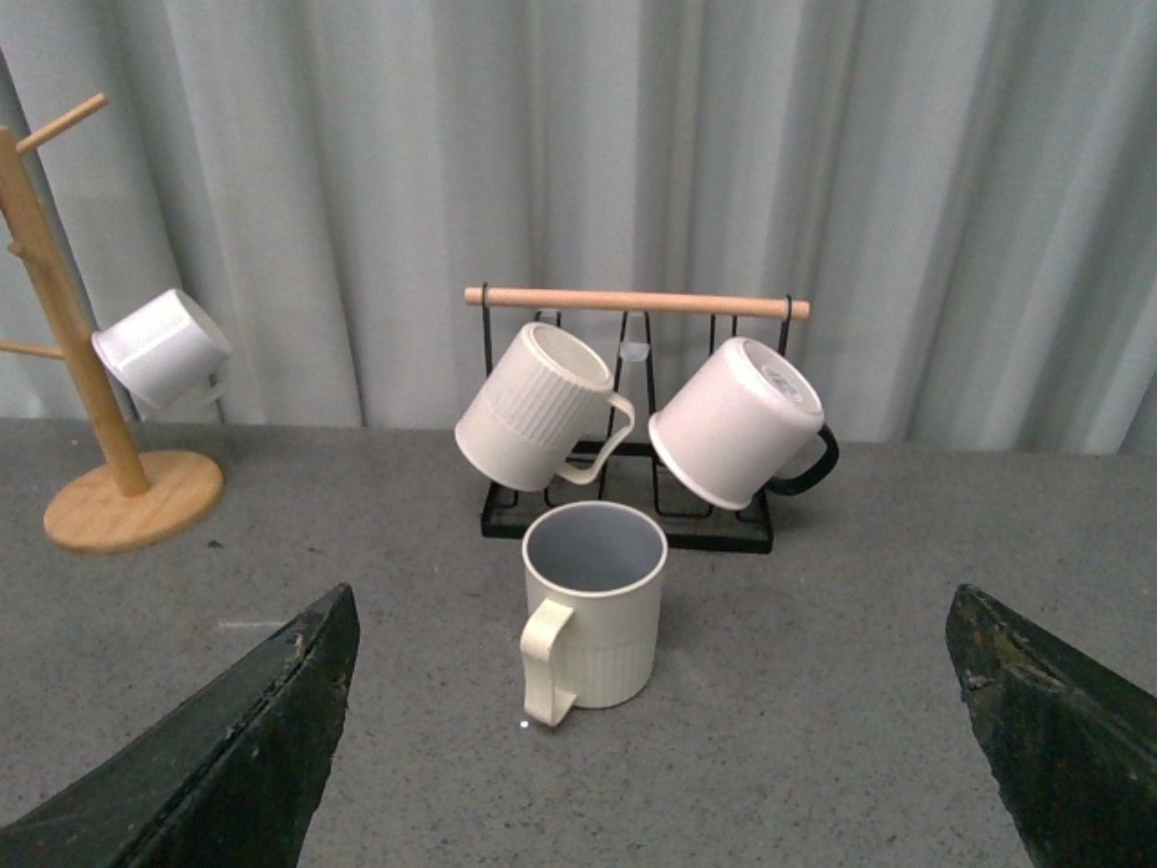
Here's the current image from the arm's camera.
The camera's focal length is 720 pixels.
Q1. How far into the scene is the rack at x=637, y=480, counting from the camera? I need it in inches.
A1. ~24.9 in.

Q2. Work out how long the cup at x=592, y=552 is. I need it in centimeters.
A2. ~12.1 cm.

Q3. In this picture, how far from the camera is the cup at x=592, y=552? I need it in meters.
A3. ~0.458 m.

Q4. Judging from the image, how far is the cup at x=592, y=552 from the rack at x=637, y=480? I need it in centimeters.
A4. ~18.4 cm.

